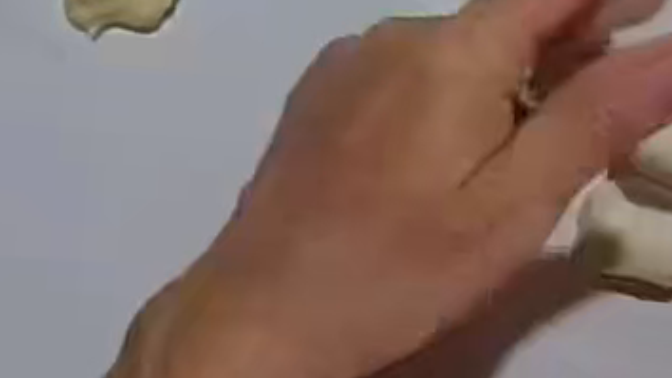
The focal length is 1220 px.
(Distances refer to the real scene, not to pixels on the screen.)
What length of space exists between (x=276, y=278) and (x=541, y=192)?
0.07 metres

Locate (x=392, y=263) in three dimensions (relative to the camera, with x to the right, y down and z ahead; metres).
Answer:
(0.013, 0.017, 0.281)

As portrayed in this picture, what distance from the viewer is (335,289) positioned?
0.28m

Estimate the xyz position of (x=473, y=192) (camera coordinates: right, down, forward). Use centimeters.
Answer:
(3.2, 0.1, 28.0)

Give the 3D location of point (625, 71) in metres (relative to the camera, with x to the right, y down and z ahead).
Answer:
(0.067, -0.027, 0.278)

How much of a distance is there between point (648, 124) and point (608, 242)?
0.11 metres

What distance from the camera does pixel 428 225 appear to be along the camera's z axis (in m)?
0.28

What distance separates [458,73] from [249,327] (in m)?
0.08

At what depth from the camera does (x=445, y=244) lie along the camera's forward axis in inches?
11.03

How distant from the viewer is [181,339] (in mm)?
292

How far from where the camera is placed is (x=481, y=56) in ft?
0.94

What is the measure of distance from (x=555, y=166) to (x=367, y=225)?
0.149 feet

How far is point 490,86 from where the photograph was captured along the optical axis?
0.929 ft

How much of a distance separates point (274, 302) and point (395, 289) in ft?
0.09

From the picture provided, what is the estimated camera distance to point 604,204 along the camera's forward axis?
38.9 cm

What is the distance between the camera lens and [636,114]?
281mm

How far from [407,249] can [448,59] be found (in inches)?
1.79

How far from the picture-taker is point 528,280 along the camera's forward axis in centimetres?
42.9
